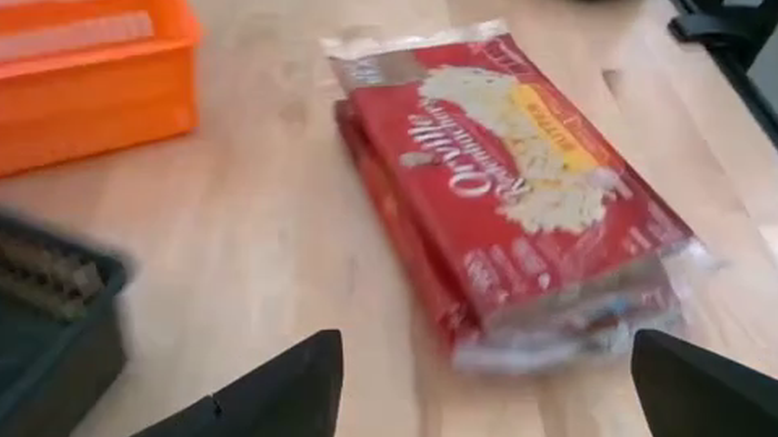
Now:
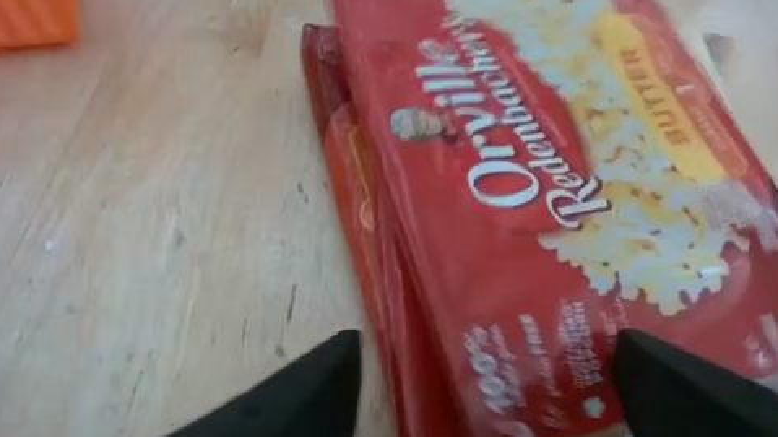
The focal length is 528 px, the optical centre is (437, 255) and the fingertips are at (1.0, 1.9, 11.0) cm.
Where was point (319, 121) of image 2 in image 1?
[356, 163]
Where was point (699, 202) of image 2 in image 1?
[583, 180]
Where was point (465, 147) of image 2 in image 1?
[445, 168]
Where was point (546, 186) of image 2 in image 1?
[495, 183]
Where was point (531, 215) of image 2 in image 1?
[489, 198]
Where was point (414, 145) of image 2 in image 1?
[416, 170]
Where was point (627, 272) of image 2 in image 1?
[547, 219]
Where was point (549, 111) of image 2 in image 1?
[491, 143]
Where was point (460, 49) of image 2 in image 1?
[432, 117]
